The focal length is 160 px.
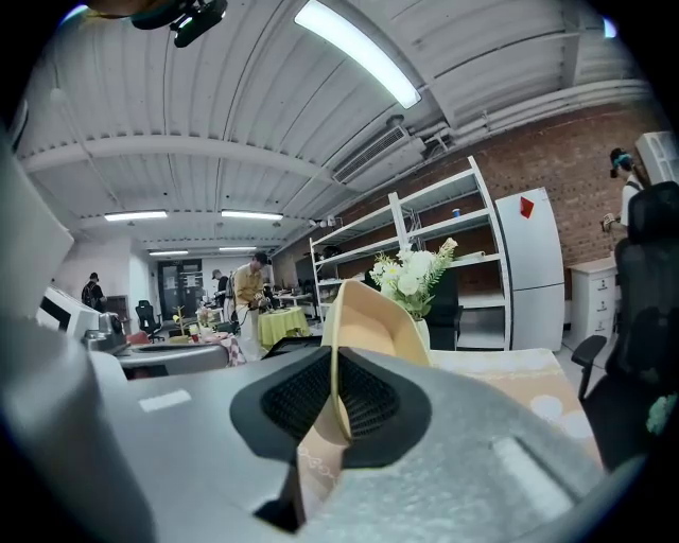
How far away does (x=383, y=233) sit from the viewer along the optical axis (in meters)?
2.660

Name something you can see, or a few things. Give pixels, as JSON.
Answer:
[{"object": "white cabinet", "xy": [530, 287]}]

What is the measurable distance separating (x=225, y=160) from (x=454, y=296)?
3157 mm

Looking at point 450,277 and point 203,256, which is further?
point 203,256

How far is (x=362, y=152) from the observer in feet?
6.094

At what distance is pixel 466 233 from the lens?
1701 mm

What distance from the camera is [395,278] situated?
30.4cm

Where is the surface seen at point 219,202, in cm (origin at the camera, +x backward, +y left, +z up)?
(-262.3, 232.9, 130.7)

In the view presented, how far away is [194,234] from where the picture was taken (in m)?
3.690

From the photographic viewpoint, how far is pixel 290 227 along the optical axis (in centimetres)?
475.9

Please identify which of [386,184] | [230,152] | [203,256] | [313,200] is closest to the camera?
[230,152]

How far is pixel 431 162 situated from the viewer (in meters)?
1.905

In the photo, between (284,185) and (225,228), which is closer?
(284,185)

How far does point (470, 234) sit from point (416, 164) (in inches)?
49.97

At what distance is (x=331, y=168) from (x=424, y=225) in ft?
5.739

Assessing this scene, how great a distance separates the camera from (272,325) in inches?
70.38

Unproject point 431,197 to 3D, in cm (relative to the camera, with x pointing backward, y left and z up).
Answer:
(-169.4, -115.2, 85.5)

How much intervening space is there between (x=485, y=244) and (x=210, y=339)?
3.095m
